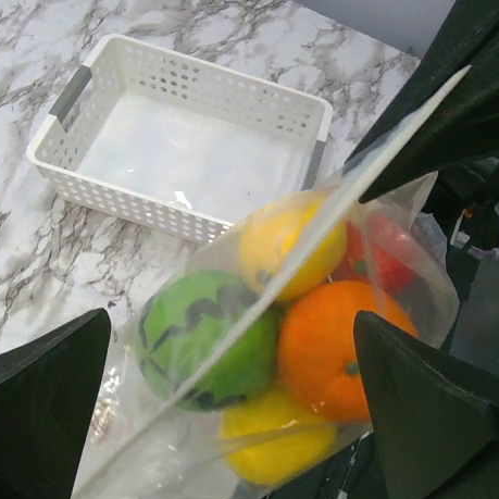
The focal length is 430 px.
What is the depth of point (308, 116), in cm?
54.3
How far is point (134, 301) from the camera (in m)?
0.47
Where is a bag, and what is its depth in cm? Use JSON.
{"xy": [233, 390], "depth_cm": 22.1}
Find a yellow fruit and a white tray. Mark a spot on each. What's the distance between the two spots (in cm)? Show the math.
Yellow fruit: pixel (274, 461), depth ≈ 23.5 cm
White tray: pixel (175, 144), depth ≈ 56.1 cm
Offset in the image plane ≈ 29.1 cm
Depth offset = 56.1 - 23.5 = 32.6 cm
Distance = sqrt(offset in the image plane^2 + depth offset^2) = sqrt(29.1^2 + 32.6^2) = 43.7 cm
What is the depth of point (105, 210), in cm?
49.7
